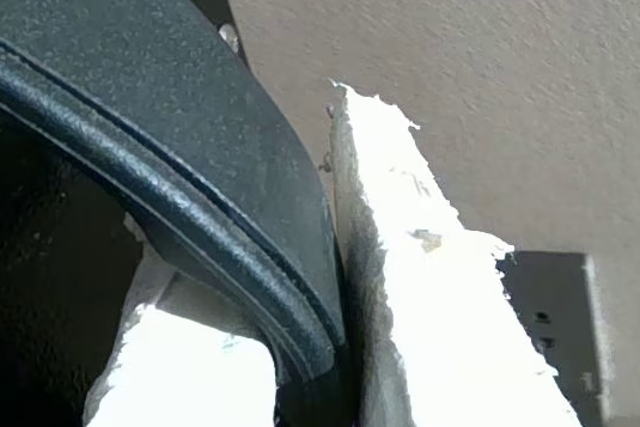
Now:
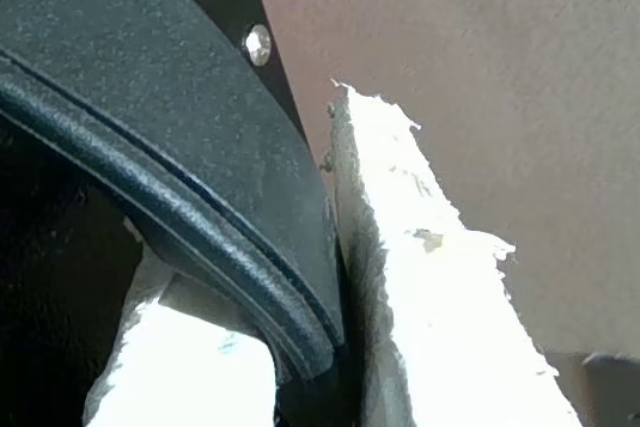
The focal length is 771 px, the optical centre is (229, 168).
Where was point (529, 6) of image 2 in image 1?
out of view
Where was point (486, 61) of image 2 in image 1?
out of view
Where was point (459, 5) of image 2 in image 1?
out of view
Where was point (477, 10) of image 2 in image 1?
out of view
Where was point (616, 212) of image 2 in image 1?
[390, 58]
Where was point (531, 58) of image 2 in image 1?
out of view
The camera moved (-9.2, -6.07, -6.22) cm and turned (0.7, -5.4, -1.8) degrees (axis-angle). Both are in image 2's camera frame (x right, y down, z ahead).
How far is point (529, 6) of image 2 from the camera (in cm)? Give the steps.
Same point in image 1: out of view, so can't triangulate
Estimated depth ≈ 33.5 cm
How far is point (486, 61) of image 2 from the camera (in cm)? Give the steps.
Same point in image 1: out of view, so can't triangulate
Estimated depth ≈ 36.0 cm
